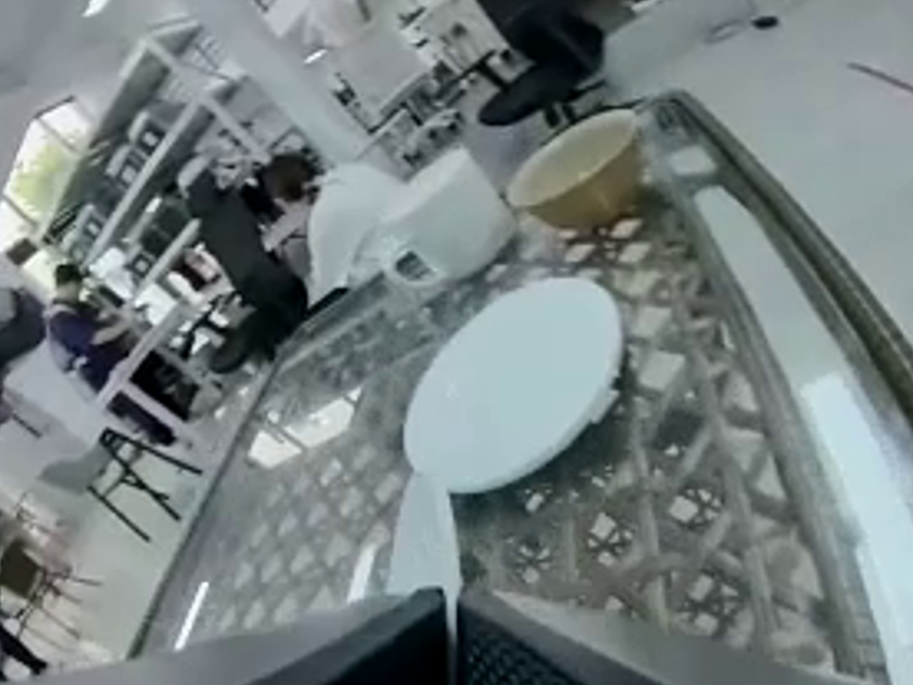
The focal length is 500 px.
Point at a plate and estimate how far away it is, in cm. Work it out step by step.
Position in the image: (524, 372)
Endpoints: (420, 474), (610, 299)
Size in pixels = √((610 − 420)² + (474 − 299)²) = 258 px
Real size ≈ 15.3 cm
Depth = focal length × real size / size in pixels = 500 × 15.3 / 258 = 29.7 cm
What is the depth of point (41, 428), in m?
4.794
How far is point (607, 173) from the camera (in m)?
0.332
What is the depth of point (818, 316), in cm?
20.3
